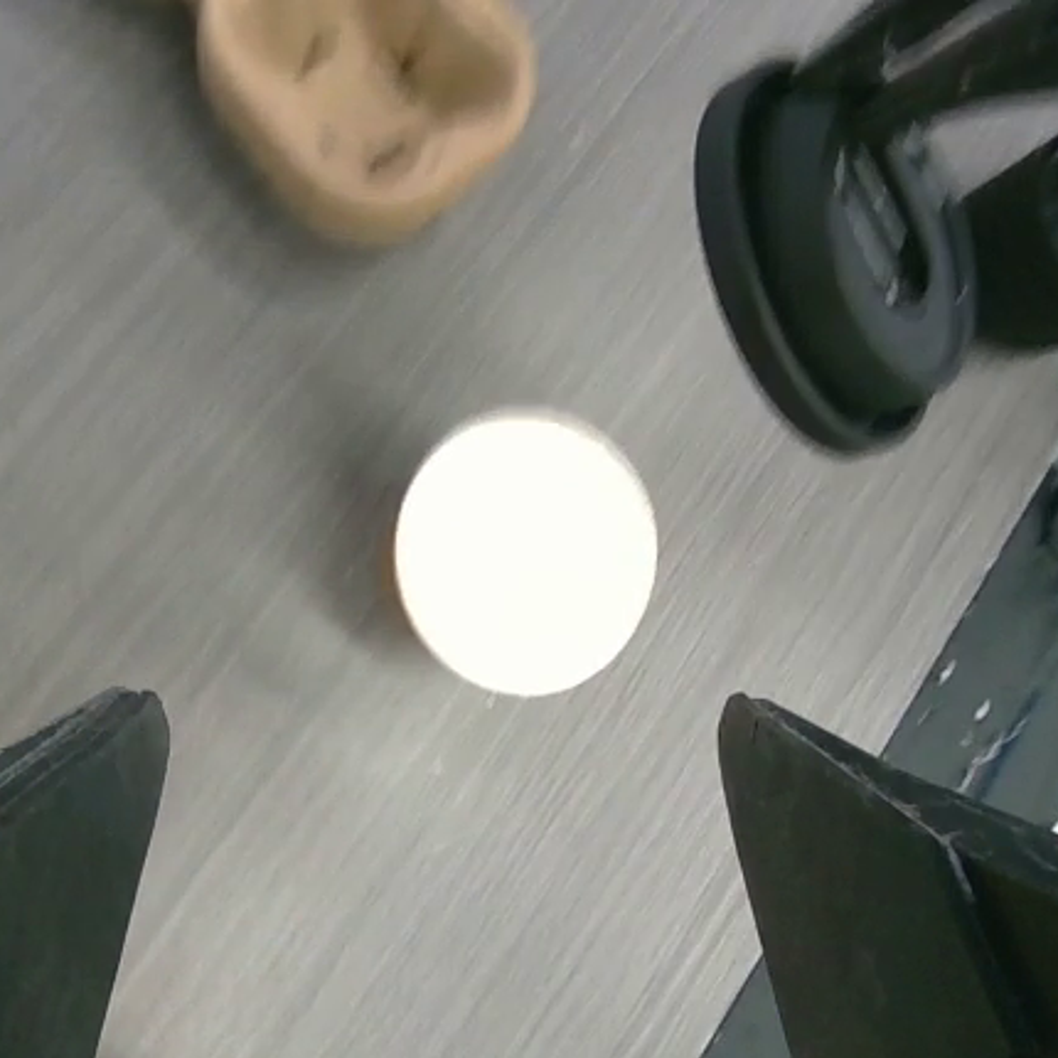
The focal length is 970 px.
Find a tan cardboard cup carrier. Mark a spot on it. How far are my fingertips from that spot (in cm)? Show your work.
Where the fingertips would meet: at (440, 714), depth ≈ 14.9 cm
Tan cardboard cup carrier: at (375, 109), depth ≈ 37.5 cm
Forward = object depth − fingertip depth = 37.5 − 14.9 = 22.6 cm
Right of the fingertips ≈ -3.1 cm
Down from the fingertips ≈ -20.8 cm
Total distance = √(forward² + right² + down²) = √(22.6² + (-3.1)² + (-20.8)²) = 30.9 cm
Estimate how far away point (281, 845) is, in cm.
37.3
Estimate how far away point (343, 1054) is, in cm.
37.6
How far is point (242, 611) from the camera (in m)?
0.373
